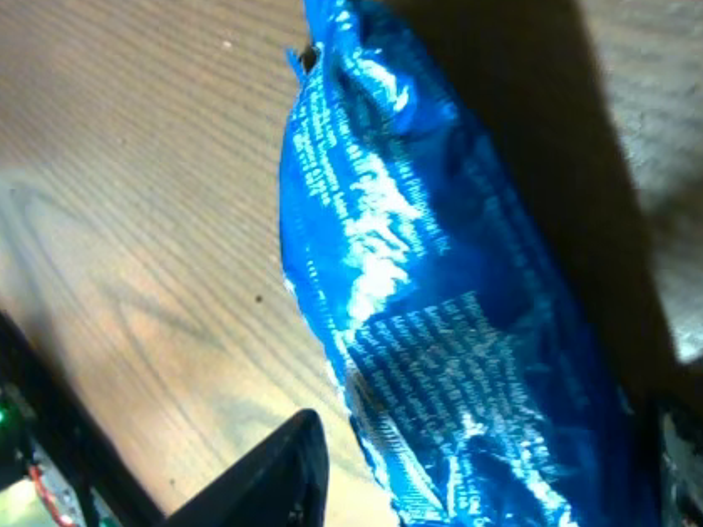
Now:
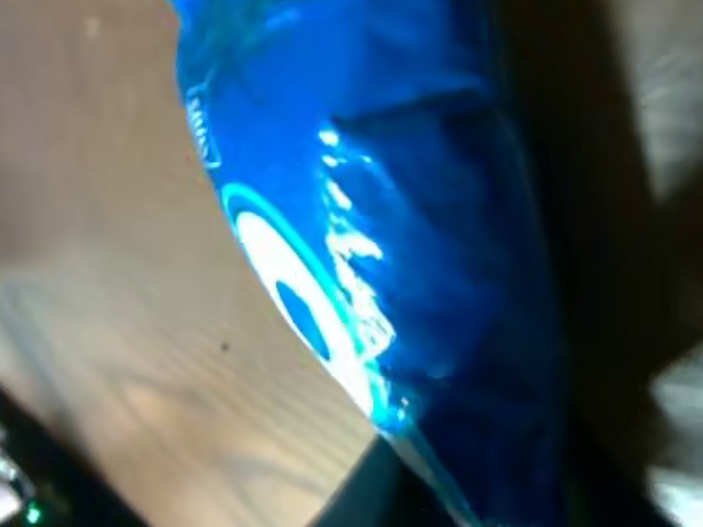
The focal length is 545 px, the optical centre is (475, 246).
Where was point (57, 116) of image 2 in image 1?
[130, 39]
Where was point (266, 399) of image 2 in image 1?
[289, 355]
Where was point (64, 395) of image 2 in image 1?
[49, 303]
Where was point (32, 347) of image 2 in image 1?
[26, 251]
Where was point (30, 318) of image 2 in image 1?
[33, 223]
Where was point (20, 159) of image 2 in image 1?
[71, 70]
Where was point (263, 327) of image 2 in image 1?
hidden
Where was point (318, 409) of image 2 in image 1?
hidden
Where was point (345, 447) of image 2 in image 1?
hidden
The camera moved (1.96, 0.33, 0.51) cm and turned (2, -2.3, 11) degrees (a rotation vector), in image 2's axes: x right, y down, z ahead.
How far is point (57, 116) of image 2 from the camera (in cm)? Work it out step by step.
In image 1: (130, 39)
Lens distortion: small
With the camera's turn undone = (130, 39) rotated by (-2, 2.3, -11) degrees = (133, 130)
Shift in x = 133 - 57 = 76 px
Pixels from centre = 133 - 475 = -342 px
Depth = (focal length * move right - pixels from centre * move ahead) / shift = (545 * 1.96 - (-342) * 0.51) / 76 = (1068.2 - (-174.42)) / 76 = 1242.62 / 76 = 16.4 cm
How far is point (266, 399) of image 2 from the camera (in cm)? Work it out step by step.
In image 1: (289, 355)
Lens distortion: small
With the camera's turn undone = (289, 355) rotated by (-2, 2.3, -11) degrees = (337, 405)
Shift in x = 337 - 266 = 71 px
Pixels from centre = 337 - 475 = -138 px
Depth = (focal length * move right - pixels from centre * move ahead) / shift = (545 * 1.96 - (-138) * 0.51) / 71 = (1068.2 - (-70.38)) / 71 = 1138.58 / 71 = 16.0 cm
